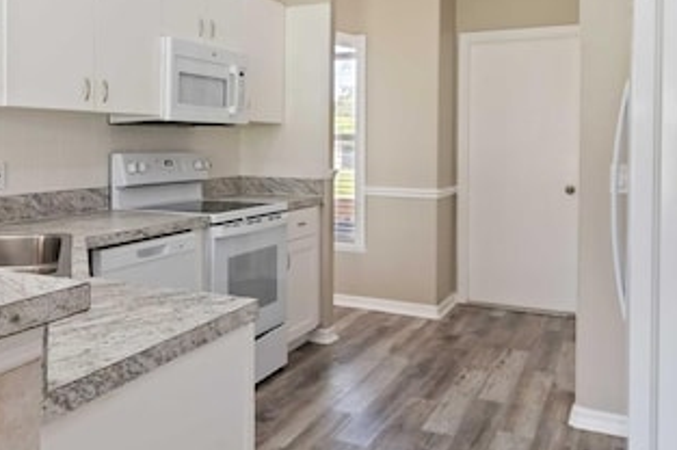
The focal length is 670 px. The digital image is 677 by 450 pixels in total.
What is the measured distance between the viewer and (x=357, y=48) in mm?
5000

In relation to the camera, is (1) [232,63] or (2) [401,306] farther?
(2) [401,306]

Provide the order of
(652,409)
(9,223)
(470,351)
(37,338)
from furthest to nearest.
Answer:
(470,351) > (9,223) > (652,409) > (37,338)

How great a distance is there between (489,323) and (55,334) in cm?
417

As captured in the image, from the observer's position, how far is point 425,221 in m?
4.93

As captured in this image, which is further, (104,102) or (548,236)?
(548,236)

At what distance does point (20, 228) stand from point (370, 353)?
2261 mm

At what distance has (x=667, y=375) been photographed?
2152mm

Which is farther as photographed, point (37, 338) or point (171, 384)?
point (171, 384)

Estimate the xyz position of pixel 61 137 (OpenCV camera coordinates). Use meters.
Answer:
(-1.25, -0.40, 2.90)

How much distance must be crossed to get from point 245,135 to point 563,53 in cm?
238

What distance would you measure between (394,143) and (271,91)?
51.6 inches

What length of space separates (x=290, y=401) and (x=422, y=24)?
286 centimetres

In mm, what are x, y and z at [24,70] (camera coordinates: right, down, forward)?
(-1153, -567, 2323)

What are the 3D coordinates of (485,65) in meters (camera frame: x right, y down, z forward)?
(1.08, -1.21, 5.13)

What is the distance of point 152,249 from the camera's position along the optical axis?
2.65 meters

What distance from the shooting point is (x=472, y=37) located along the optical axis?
5.13 meters

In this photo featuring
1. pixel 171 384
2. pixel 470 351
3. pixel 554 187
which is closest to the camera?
pixel 171 384

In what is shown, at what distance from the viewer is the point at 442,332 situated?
4.62 m

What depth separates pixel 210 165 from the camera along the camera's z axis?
12.8ft

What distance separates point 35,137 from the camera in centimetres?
276

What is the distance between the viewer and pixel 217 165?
4019 millimetres

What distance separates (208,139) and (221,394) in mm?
2952
